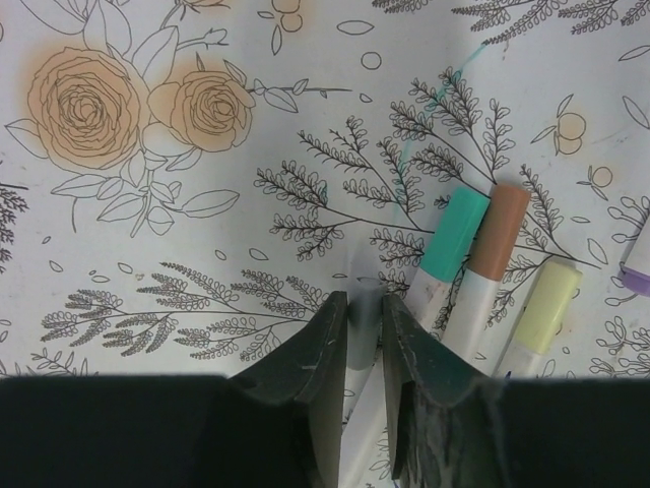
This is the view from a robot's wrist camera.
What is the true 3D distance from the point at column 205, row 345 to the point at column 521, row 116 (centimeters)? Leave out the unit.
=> 13.6
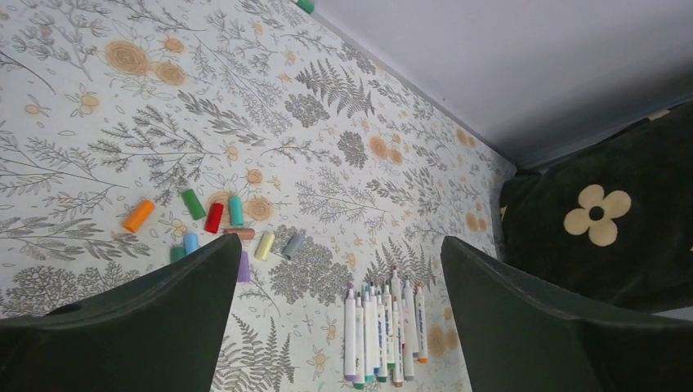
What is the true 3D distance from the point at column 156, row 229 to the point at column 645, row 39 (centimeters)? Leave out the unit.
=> 80.3
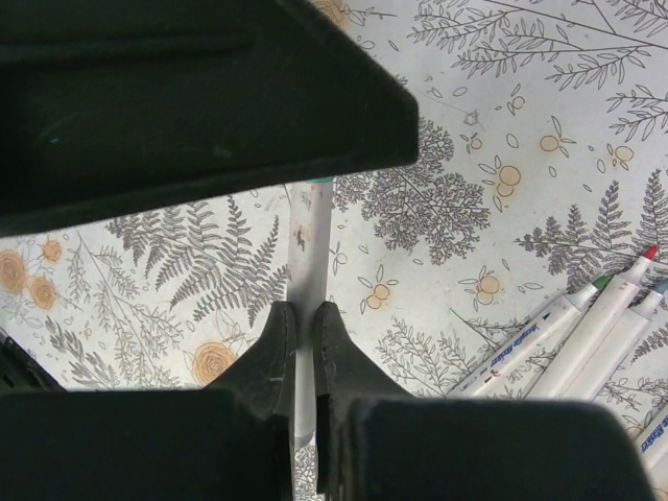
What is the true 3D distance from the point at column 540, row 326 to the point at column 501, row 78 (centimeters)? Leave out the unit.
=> 13.1
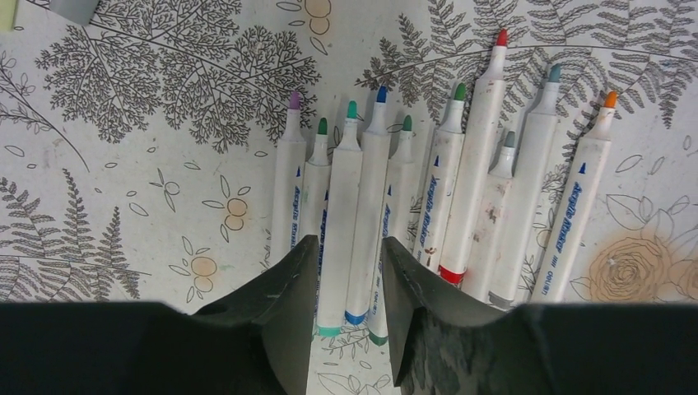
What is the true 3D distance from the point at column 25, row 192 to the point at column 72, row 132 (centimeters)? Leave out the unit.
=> 4.0
